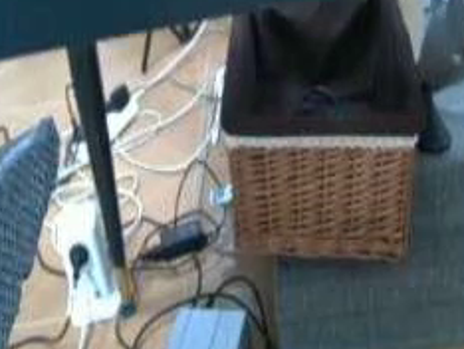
**Question:** Okay, and how long is the wicker basket at [318, 197]? Tell me briefly.
**Answer:** Roughly 28.8 centimetres at its longest.

